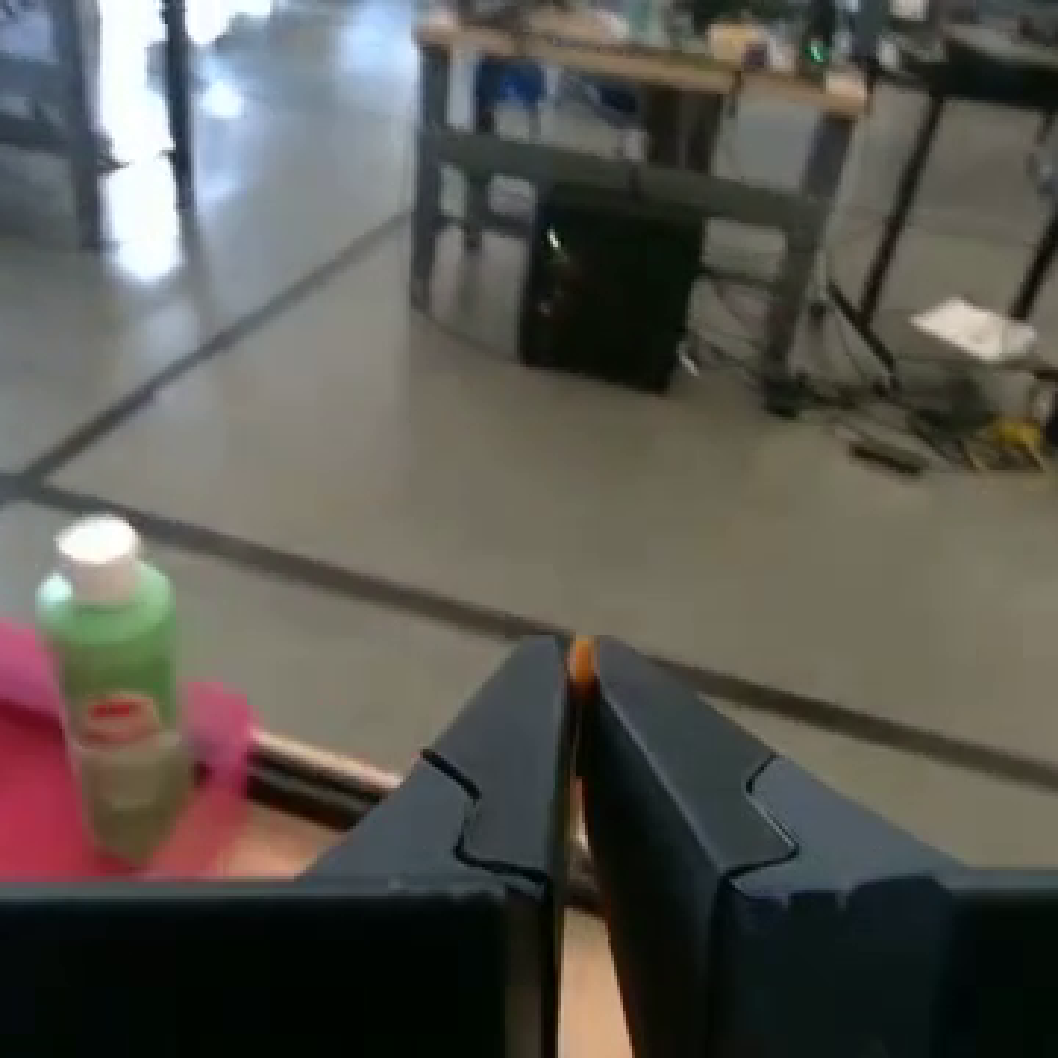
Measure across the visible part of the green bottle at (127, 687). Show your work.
Real size ≈ 4.2 cm
Opposite edges: (64, 702), (175, 676)
Apparent size = √((175 − 64)² + (702 − 676)²) = 114 px
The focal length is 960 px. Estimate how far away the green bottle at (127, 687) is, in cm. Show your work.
Distance from the camera = focal length × real size ÷ apparent size = 960 × 4.2 ÷ 114 = 35.4 cm
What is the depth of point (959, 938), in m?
0.037
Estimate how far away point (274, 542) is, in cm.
202.1
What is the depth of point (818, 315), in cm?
317.4
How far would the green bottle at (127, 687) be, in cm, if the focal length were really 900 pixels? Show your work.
Distance from the camera = focal length × real size ÷ apparent size = 900 × 4.2 ÷ 114 = 33.2 cm
